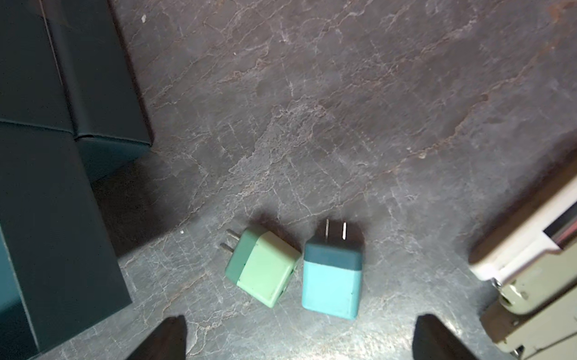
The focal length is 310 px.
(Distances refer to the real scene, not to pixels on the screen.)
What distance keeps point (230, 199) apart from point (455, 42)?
0.690 feet

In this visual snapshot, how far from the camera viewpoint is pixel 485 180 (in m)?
0.211

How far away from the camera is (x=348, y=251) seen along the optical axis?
216 millimetres

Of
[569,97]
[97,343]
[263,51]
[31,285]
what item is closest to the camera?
[31,285]

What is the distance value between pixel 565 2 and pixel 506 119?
80mm

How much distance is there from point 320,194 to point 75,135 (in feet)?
0.603

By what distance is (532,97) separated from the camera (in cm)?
20.1

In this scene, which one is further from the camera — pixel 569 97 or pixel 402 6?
pixel 402 6

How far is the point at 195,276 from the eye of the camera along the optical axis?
28.4 cm

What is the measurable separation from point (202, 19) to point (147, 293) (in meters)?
0.245

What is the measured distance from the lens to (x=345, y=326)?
0.242 m

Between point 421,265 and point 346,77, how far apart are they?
143mm

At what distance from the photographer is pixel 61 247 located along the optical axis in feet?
0.603

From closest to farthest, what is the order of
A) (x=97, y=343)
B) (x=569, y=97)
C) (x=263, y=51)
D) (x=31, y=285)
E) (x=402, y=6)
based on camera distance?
(x=31, y=285), (x=569, y=97), (x=402, y=6), (x=263, y=51), (x=97, y=343)

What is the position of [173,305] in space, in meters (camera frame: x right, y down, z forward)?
(-0.104, 0.105, 0.291)

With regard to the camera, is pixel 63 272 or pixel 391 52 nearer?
pixel 63 272

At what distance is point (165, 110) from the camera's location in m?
0.296

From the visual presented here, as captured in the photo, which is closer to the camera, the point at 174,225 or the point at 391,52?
the point at 391,52

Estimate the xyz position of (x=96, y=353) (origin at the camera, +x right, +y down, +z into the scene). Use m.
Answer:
(-0.189, 0.158, 0.320)

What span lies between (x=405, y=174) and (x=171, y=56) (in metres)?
0.235

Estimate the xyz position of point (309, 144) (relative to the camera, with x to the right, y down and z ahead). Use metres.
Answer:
(0.017, -0.028, 0.251)

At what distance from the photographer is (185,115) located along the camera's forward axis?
28.9cm

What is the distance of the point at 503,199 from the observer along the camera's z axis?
207 millimetres
